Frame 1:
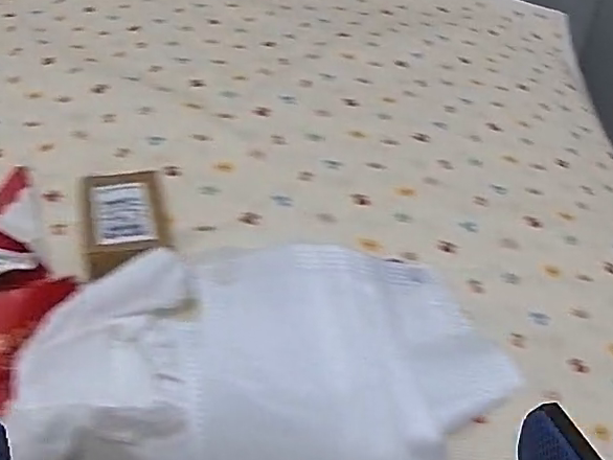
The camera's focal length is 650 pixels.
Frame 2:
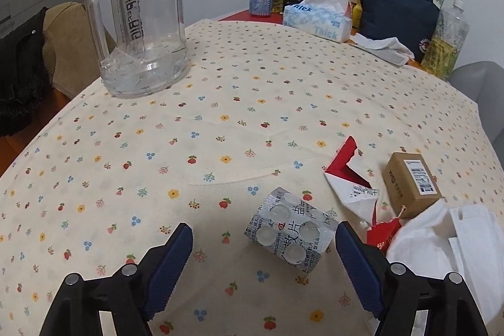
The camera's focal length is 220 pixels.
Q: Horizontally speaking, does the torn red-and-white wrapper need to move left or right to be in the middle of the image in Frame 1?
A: right
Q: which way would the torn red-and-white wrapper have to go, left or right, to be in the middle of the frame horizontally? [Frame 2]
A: left
